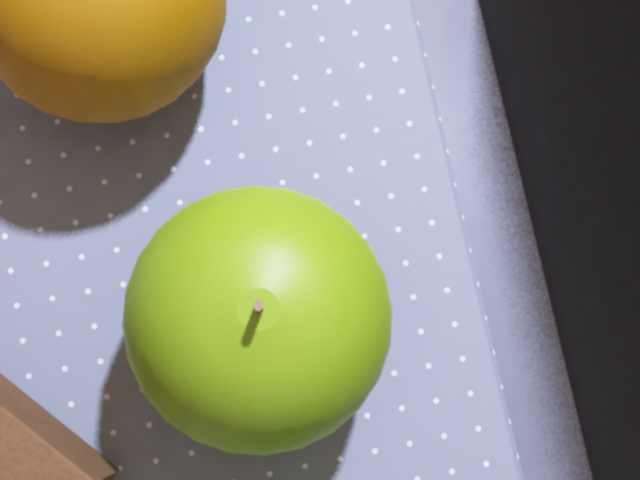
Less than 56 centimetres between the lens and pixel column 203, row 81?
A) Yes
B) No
A
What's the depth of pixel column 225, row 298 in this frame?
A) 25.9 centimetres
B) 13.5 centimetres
A
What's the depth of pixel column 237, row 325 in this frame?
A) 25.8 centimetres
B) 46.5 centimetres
A
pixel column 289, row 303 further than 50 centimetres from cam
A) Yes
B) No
B
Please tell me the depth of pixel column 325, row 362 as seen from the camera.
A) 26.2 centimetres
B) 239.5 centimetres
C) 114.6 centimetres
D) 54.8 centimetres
A
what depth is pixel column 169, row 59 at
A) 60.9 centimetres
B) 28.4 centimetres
B
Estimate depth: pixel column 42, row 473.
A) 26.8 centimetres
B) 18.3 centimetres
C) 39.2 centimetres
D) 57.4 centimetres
A
